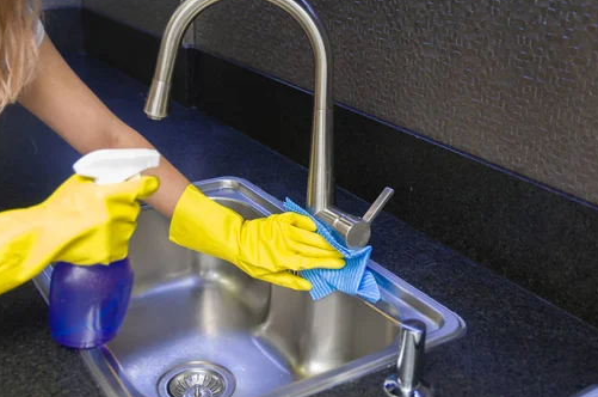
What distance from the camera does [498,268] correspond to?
104 centimetres

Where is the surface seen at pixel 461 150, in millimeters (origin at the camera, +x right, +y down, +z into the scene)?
(244, -73, 1070)

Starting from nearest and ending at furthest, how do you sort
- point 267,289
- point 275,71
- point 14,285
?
point 14,285 → point 267,289 → point 275,71

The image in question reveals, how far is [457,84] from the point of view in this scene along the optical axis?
1052mm

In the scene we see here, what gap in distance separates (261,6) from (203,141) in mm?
317

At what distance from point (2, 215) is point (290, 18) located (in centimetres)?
78

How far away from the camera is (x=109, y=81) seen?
1.99m

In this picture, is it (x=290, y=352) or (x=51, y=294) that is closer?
(x=51, y=294)

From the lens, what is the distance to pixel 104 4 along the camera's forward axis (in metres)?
2.12

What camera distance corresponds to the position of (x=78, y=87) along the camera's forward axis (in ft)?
3.62

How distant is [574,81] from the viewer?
0.88 meters

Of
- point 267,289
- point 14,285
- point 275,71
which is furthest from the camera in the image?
point 275,71

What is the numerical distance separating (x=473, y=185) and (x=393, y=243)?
0.16 meters

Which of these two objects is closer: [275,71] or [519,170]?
[519,170]

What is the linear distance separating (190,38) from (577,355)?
1193 millimetres

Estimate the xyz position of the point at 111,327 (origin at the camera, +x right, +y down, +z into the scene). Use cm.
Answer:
(-23, 16, 88)

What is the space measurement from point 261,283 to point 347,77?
397 millimetres

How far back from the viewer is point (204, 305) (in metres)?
1.25

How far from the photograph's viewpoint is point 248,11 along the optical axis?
152 cm

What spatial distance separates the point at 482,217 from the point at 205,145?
0.70m

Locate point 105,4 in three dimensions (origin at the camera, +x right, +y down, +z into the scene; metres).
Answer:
(-0.58, -0.59, 2.11)

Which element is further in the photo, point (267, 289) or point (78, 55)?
point (78, 55)

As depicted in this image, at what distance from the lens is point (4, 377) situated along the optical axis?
801mm
